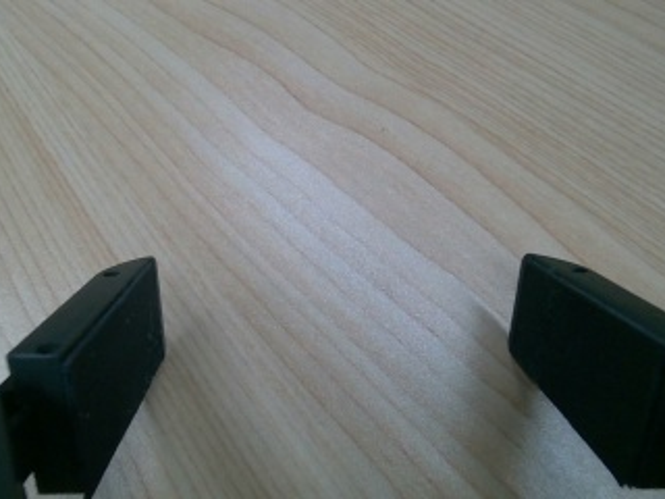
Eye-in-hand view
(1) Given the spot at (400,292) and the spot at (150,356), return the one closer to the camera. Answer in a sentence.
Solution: The spot at (150,356) is nearer the lens.
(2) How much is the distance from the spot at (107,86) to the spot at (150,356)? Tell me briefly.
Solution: Looks like 10 cm.
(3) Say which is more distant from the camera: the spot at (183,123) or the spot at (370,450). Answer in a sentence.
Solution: My answer is the spot at (183,123).
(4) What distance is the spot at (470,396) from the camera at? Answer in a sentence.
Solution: The camera is 10 cm from the spot at (470,396).
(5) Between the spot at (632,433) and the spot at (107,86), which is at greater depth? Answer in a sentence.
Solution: The spot at (107,86) is the more distant one.
